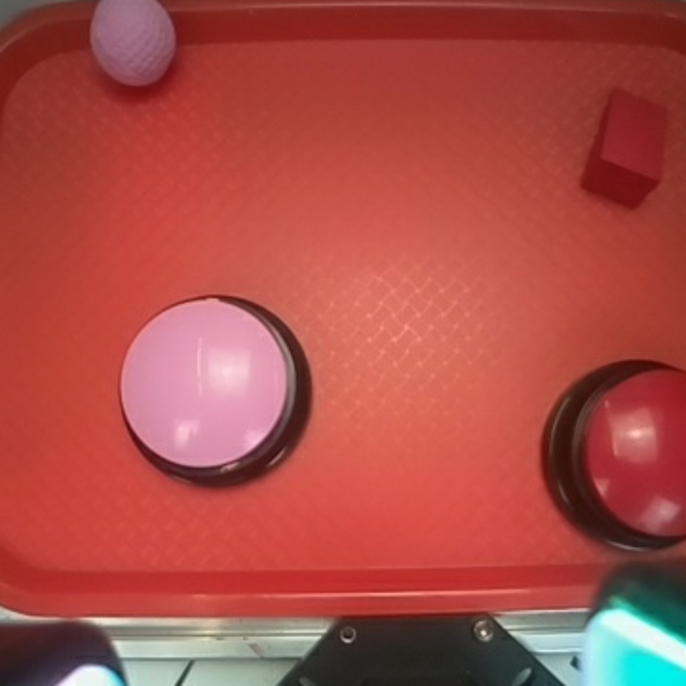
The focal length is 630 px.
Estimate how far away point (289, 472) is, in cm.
29.5
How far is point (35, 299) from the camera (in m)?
0.303
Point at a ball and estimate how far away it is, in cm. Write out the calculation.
Pixel: (133, 37)
Opposite edges: (90, 38), (175, 38)
Size in the image = 175 − 90 = 85 px
Real size ≈ 4.2 cm
Depth = focal length × real size ÷ size in the image = 630 × 4.2 ÷ 85 = 31.1 cm
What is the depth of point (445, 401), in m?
0.299
